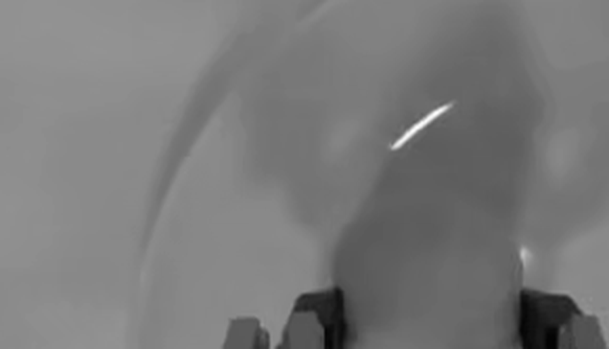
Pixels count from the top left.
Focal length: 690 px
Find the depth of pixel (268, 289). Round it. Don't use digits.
Twenty-six centimetres.
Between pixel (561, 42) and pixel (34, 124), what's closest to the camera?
Pixel (561, 42).
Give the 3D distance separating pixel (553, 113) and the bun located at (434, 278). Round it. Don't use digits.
Eight centimetres.
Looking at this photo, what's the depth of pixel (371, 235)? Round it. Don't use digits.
Twenty-three centimetres.
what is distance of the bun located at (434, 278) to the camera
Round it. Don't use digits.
Twenty-two centimetres.
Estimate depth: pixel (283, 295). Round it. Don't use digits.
Twenty-six centimetres.
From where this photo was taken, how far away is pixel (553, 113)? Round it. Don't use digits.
Twenty-four centimetres.
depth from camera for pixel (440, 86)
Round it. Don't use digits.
Twenty-four centimetres.
